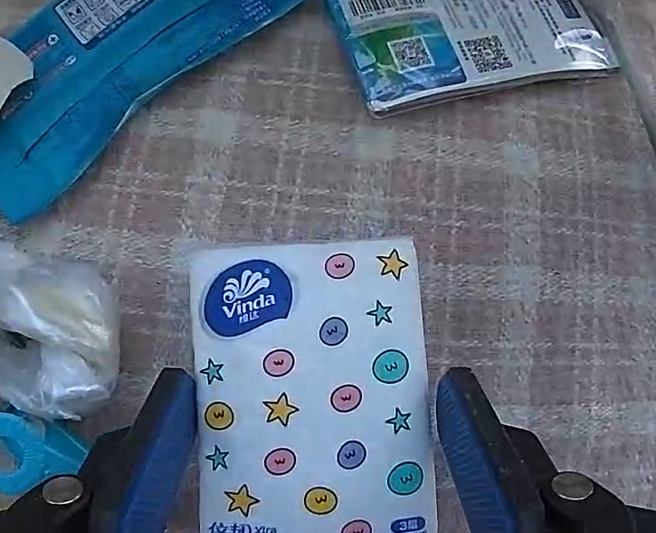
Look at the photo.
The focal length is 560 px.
more distant: the surface at (444, 528) or the surface at (575, 60)	the surface at (575, 60)
greater camera distance (the surface at (109, 366), the surface at (378, 10))	the surface at (378, 10)
the surface at (372, 15) range from camera	6.5 inches
lens-to-surface at (622, 67) distance	7.0 inches
